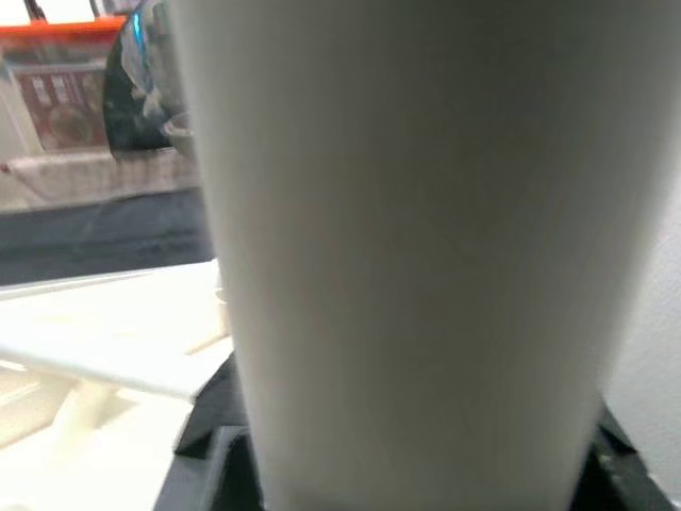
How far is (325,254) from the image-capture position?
4.9 cm

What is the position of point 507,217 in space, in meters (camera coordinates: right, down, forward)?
(0.017, -0.004, 0.045)

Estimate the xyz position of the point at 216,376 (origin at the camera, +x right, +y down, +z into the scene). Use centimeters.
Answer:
(-2.2, 2.2, 7.6)

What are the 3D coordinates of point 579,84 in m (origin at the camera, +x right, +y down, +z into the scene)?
(0.022, -0.016, 0.040)

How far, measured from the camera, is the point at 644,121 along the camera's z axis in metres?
0.043

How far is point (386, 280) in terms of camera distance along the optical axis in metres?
0.049

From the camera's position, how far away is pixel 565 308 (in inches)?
1.98

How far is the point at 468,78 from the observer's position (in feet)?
0.132

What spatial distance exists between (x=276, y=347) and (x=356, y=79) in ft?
0.115

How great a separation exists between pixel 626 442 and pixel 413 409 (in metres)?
0.036

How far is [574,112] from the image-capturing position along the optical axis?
0.135 feet

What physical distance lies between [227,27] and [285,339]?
1.44 inches

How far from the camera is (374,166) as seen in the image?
0.144 ft

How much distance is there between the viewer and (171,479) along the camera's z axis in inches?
2.41

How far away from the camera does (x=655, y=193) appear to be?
0.048 metres
